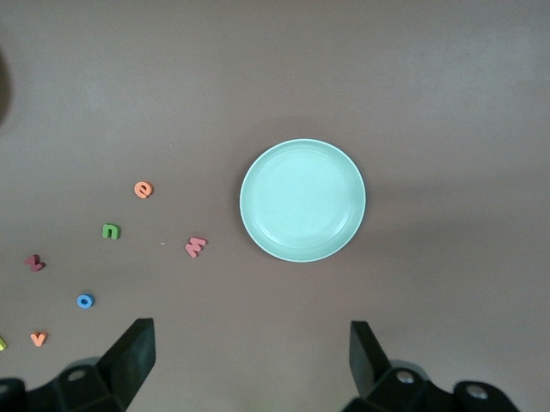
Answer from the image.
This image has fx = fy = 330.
**If I'm looking through this camera, how far away is the green plate (inches)? Roughly is fine. Say it as you would aloud.**
Twenty-one inches.

**The green plate — how wide is it in reality (inches)? Roughly is fine. Say it as you would aloud.**
Eight inches.

